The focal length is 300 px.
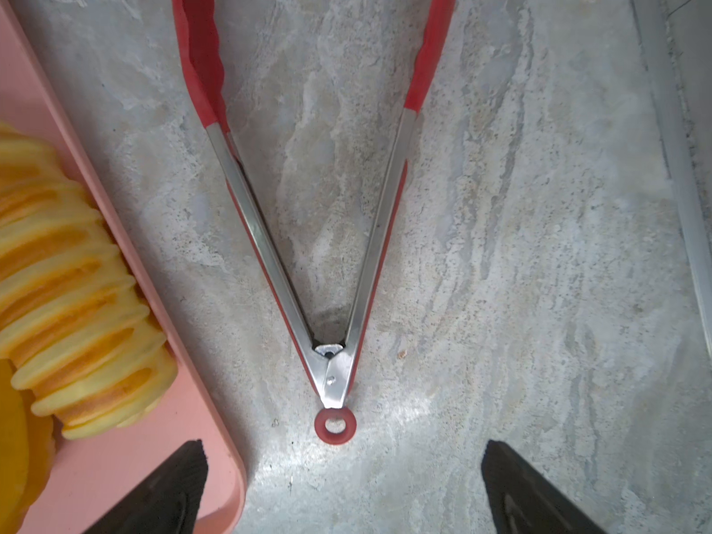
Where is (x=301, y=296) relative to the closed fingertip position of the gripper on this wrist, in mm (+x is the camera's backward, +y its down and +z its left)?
(-77, -41, 26)

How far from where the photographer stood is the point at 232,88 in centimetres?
16.0

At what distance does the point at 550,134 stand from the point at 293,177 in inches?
5.58

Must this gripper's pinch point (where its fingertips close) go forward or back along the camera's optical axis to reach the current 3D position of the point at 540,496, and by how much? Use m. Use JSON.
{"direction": "back", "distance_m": 0.025}

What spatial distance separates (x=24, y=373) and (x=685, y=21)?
1.192 ft

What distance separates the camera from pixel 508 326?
17.8cm

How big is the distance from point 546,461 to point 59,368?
263 mm

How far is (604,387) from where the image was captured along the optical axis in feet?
0.61

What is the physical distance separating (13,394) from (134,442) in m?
0.06

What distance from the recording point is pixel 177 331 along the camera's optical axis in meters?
0.16

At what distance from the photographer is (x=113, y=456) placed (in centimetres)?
16.0

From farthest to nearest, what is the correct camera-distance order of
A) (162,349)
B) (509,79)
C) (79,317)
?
(509,79), (162,349), (79,317)

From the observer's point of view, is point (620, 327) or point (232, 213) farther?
point (620, 327)

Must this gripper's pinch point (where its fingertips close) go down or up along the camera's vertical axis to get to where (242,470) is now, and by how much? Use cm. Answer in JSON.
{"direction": "down", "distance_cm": 5.0}

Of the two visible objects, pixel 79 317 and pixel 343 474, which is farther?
pixel 343 474

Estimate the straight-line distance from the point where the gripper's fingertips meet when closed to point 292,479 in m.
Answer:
0.11

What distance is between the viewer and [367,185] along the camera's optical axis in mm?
168

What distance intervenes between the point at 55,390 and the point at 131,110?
131 mm

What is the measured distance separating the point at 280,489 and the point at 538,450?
16.0 centimetres

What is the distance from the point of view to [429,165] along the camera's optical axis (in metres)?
0.17

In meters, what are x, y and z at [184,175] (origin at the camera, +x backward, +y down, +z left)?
(-0.160, -0.045, 0.093)

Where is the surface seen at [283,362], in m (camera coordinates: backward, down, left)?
(-0.169, 0.052, 0.043)

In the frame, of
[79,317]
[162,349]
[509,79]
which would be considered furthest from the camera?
[509,79]

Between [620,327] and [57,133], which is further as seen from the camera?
[620,327]

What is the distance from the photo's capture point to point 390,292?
0.17 metres

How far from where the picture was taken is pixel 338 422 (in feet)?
0.56

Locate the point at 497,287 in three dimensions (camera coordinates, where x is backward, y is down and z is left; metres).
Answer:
(-0.176, 0.012, -0.081)
